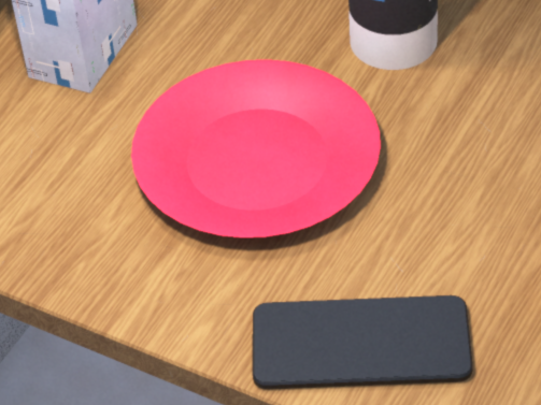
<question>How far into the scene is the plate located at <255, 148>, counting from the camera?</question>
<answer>about 1.41 m</answer>
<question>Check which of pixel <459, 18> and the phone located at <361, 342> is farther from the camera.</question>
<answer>pixel <459, 18></answer>
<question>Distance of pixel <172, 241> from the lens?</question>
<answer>about 1.35 m</answer>
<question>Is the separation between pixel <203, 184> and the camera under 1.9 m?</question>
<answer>yep</answer>
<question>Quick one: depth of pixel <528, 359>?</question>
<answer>about 1.26 m</answer>
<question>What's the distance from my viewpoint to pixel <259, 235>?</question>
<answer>about 1.32 m</answer>
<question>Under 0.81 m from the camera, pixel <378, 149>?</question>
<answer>nope</answer>
